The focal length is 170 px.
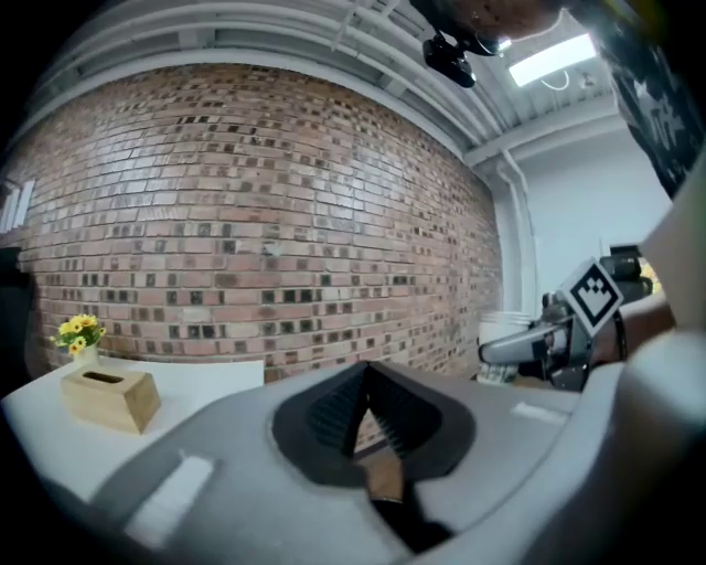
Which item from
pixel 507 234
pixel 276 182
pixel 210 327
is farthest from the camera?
pixel 507 234

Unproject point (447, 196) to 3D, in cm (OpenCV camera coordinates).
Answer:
(68.4, -64.1, 110.9)

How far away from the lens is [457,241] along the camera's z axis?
113.7 centimetres

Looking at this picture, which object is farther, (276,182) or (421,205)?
(421,205)

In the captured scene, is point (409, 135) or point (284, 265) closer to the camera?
point (284, 265)

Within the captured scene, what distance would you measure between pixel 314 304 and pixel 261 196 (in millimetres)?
451

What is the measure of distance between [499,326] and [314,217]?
65.2cm

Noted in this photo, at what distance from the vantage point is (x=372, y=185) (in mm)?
766

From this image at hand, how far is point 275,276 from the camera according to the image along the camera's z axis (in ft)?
1.807

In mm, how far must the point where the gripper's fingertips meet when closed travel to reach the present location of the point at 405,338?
806

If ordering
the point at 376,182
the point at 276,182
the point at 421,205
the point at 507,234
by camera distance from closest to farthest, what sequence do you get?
1. the point at 276,182
2. the point at 376,182
3. the point at 421,205
4. the point at 507,234

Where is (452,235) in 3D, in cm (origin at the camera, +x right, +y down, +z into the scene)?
(69.7, -33.0, 110.6)

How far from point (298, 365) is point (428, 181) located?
1.311 metres

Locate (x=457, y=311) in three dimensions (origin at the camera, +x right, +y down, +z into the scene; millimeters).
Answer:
(723, 229, 1100)

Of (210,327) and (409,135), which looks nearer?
(210,327)

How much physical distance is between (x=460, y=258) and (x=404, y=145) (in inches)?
35.76

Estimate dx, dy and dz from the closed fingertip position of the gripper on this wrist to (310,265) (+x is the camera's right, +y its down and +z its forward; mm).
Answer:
(-187, -111, 505)

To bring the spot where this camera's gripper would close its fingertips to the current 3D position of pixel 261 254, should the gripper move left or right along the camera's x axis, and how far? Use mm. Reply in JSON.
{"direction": "left", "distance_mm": 342}

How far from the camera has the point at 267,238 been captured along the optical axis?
540mm

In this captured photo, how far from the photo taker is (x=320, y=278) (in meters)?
0.632

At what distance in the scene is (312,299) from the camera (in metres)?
0.614

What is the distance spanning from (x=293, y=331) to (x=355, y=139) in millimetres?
976

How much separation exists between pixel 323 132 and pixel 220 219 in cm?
62.0

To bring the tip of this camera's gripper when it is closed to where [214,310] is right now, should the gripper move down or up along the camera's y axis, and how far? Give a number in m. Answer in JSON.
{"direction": "down", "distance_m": 0.047}

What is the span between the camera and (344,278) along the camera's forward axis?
68.3 cm

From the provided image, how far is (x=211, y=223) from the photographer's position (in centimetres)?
44.2

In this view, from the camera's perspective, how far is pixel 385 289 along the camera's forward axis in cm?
78.2
